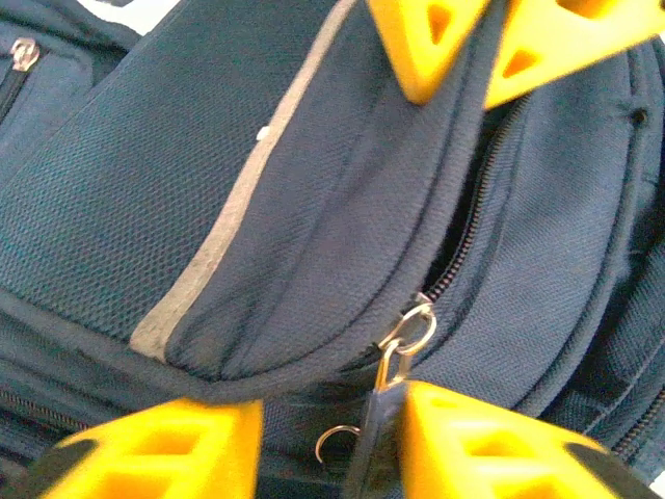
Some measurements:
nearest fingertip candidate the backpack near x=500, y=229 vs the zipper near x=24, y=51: backpack
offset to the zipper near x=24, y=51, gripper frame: 13.5 cm to the left, then 7.3 cm up, then 13.0 cm forward
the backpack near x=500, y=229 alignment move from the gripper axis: 4.3 cm to the right, then 3.3 cm up
